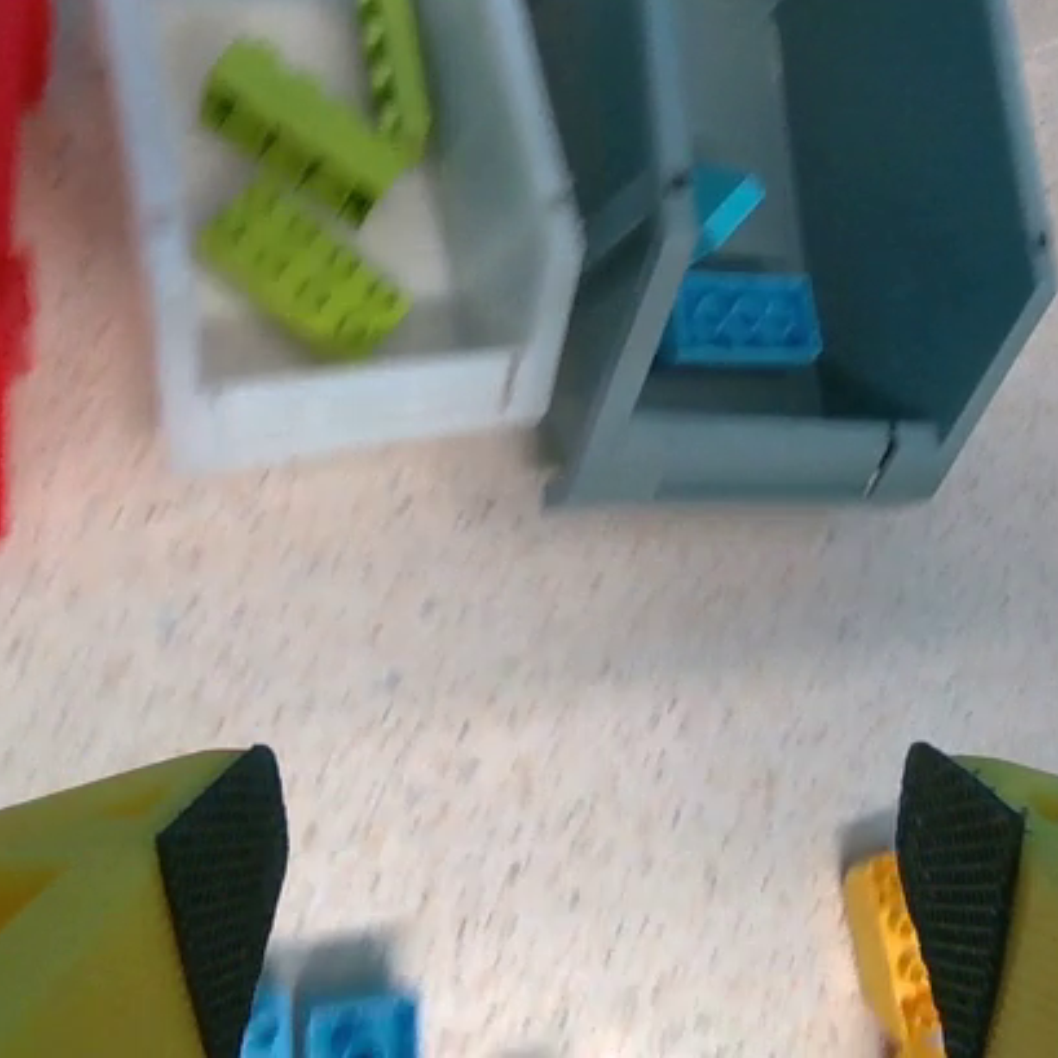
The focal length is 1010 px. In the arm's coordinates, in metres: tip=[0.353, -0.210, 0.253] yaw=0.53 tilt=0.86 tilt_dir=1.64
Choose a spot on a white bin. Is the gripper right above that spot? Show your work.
White bin: at (347, 425)
Spot straight below the gripper: (226, 744)
Gap right in the picture: about 0.020 m
Gap up in the picture: about 0.092 m
Picture right, in the arm's axes = (cos(yaw), sin(yaw)) = (cos(0.53), sin(0.53)) = (0.863, 0.506)
Picture up, in the arm's axes = (-sin(yaw), cos(yaw)) = (-0.506, 0.863)
Move = gap right * picture right + gap up * picture up = 0.020 * (0.863, 0.506) + 0.092 * (-0.506, 0.863) = (-0.029, 0.090) m
Target = tip + move = (0.353, -0.210) + (-0.029, 0.090) = (0.324, -0.120) m
Length of the move = sqrt((-0.029)^2 + 0.090^2) = 0.095 m
Lined up (within 0.02 m)? 0.095 >= 0.02, so no
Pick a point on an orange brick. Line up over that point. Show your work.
Orange brick: at (885, 968)
Spot straight below the gripper: (226, 744)
Gap right in the picture: about 0.232 m
Gap up in the picture: about -0.078 m
Picture right, in the arm's axes = (cos(yaw), sin(yaw)) = (cos(0.53), sin(0.53)) = (0.863, 0.506)
Picture up, in the arm's axes = (-sin(yaw), cos(yaw)) = (-0.506, 0.863)
Move = gap right * picture right + gap up * picture up = 0.232 * (0.863, 0.506) + (-0.078) * (-0.506, 0.863) = (0.240, 0.050) m
Target = tip + move = (0.353, -0.210) + (0.240, 0.050) = (0.593, -0.160) m
Length of the move = sqrt(0.240^2 + 0.050^2) = 0.245 m
Lined up before moving (within 0.02 m)? 0.245 >= 0.02, so no
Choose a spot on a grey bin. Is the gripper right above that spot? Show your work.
Grey bin: at (968, 128)
Spot straight below the gripper: (226, 744)
Gap right in the picture: about 0.217 m
Gap up in the picture: about 0.212 m
Picture right, in the arm's axes = (cos(yaw), sin(yaw)) = (cos(0.53), sin(0.53)) = (0.863, 0.506)
Picture up, in the arm's axes = (-sin(yaw), cos(yaw)) = (-0.506, 0.863)
Move = gap right * picture right + gap up * picture up = 0.217 * (0.863, 0.506) + 0.212 * (-0.506, 0.863) = (0.080, 0.293) m
Target = tip + move = (0.353, -0.210) + (0.080, 0.293) = (0.433, 0.083) m
Length of the move = sqrt(0.080^2 + 0.293^2) = 0.304 m
Lined up (within 0.02 m)? 0.304 >= 0.02, so no
